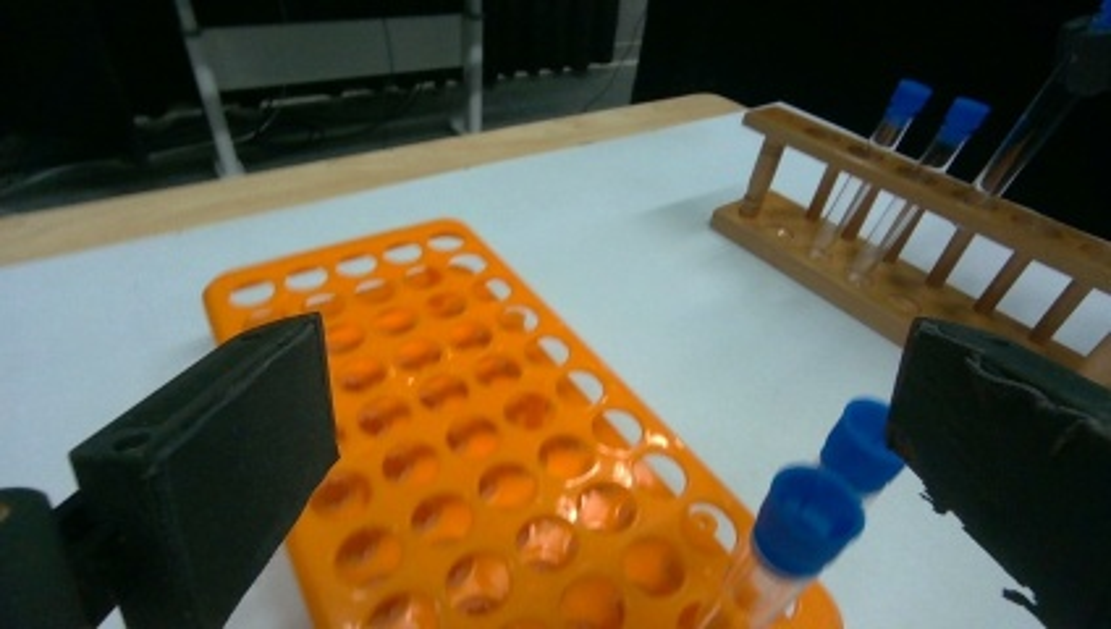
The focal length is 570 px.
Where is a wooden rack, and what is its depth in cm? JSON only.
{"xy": [766, 221], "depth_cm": 39.9}
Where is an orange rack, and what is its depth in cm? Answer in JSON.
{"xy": [520, 507], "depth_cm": 17.4}
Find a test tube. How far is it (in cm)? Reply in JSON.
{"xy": [913, 93], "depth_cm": 29.5}
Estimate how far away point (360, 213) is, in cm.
38.2
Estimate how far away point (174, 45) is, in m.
1.754
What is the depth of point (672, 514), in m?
0.177
